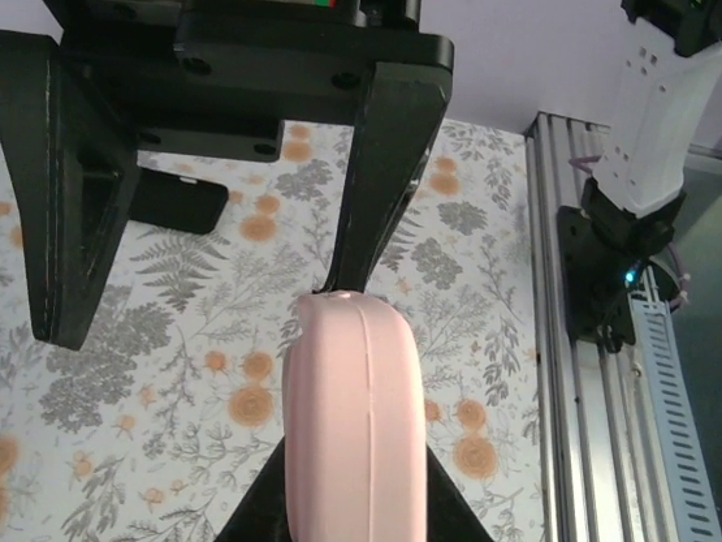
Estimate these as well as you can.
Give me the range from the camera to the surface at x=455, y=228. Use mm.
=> 683
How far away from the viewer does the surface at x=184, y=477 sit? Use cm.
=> 45.1
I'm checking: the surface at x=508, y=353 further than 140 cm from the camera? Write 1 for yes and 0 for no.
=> 0
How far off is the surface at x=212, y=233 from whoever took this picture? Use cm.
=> 61.8
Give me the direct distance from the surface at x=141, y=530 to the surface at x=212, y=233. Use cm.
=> 30.8
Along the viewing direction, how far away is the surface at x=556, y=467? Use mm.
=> 510
